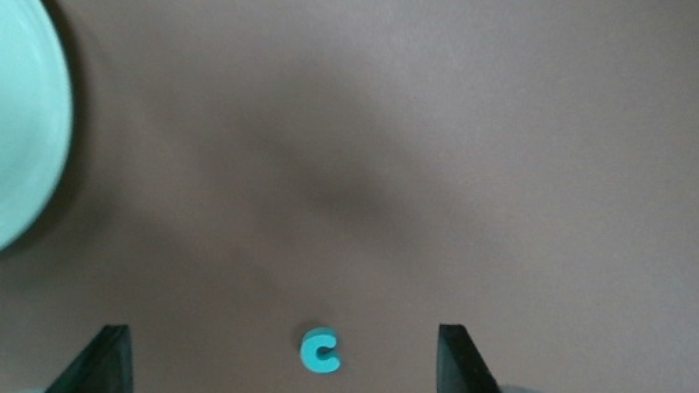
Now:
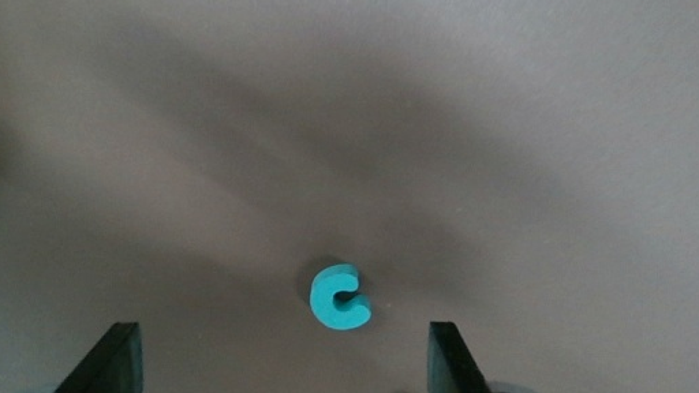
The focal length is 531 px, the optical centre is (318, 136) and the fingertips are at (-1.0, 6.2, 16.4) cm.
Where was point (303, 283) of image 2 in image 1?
[297, 337]
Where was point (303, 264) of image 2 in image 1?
[299, 323]
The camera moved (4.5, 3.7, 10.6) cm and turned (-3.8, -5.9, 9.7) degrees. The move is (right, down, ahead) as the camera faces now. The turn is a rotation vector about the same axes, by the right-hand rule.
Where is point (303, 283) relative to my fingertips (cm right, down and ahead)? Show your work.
In image 1: (297, 337)
Lens distortion: small
Corrected for the turn = (297, 337) rotated by (3.8, 5.9, -9.7) degrees = (382, 295)
Parallax in x = 382 - 303 = 79 px
Pixels from centre = 382 - 318 = 64 px
Depth = (focal length * move right - pixels from centre * move ahead) / parallax = (531 * 4.5 - 64 * 10.6) / 79 = (2389.5 - 678.4) / 79 = 1711.1 / 79 = 21.7 cm
Right of the camera = (x - centre x) * depth / focal length = (303 - 318) * 21.7 / 531 = -0.6 cm
Down from the camera = (y - centre y) * depth / focal length = (283 - 136) * 21.7 / 531 = 6.0 cm
From the fingertips = (right, down, depth) - fingertips = (-0.6, 6.0, 21.7) - (-1.0, 6.2, 16.4) = (0.4, -0.2, 5.3) cm
Would closing now pinch that exact spot? no
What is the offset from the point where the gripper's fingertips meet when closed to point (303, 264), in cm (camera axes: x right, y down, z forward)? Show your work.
In image 1: (299, 323)
Lens distortion: small
Corrected for the turn = (299, 323) rotated by (3.8, 5.9, -9.7) degrees = (382, 281)
Parallax in x = 382 - 303 = 79 px
Pixels from centre = 382 - 318 = 64 px
Depth = (focal length * move right - pixels from centre * move ahead) / parallax = (531 * 4.5 - 64 * 10.6) / 79 = (2389.5 - 678.4) / 79 = 1711.1 / 79 = 21.7 cm
Right of the camera = (x - centre x) * depth / focal length = (303 - 318) * 21.7 / 531 = -0.6 cm
Down from the camera = (y - centre y) * depth / focal length = (264 - 136) * 21.7 / 531 = 5.2 cm
From the fingertips = (right, down, depth) - fingertips = (-0.6, 5.2, 21.7) - (-1.0, 6.2, 16.4) = (0.4, -1.0, 5.3) cm
Would closing now pinch that exact spot? no
